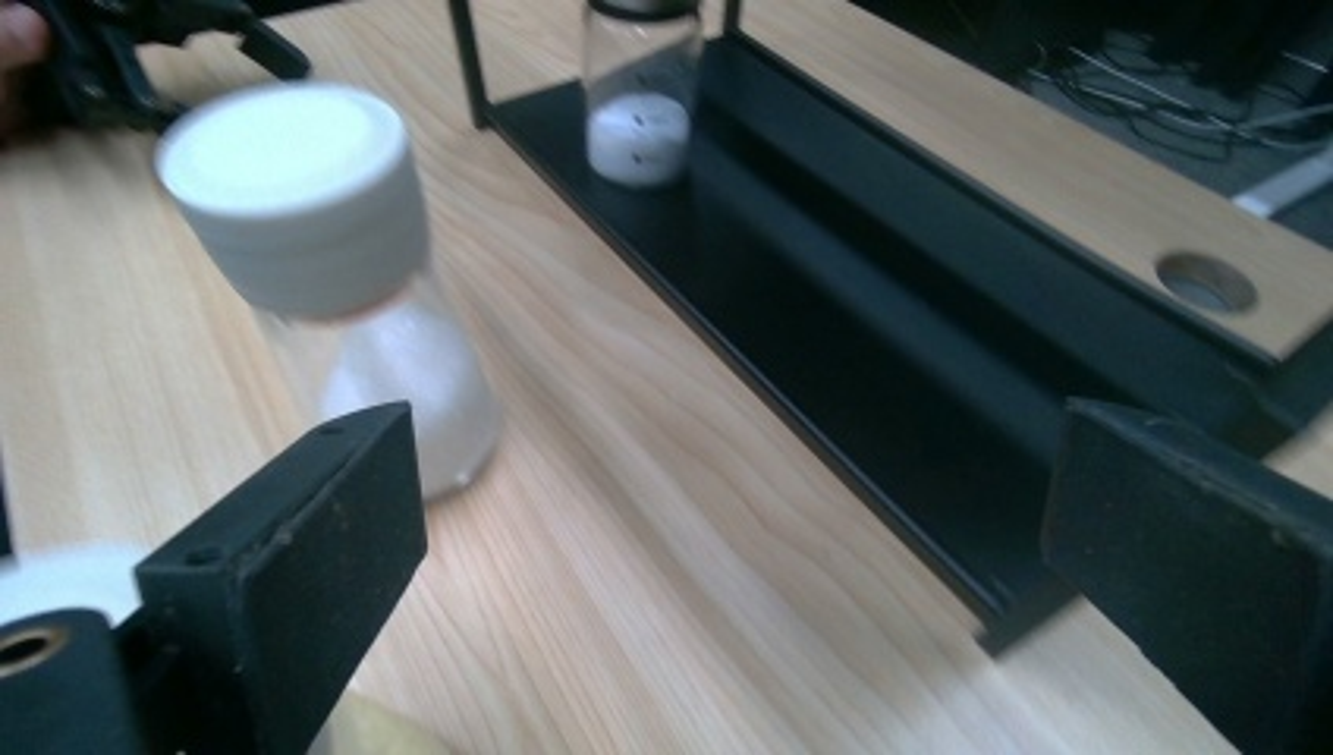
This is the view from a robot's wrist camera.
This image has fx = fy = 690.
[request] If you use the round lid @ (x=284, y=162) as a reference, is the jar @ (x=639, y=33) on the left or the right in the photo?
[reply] right
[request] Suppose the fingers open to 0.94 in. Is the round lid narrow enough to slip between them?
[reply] no
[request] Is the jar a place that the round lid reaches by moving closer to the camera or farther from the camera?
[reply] farther
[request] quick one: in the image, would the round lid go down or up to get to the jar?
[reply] up
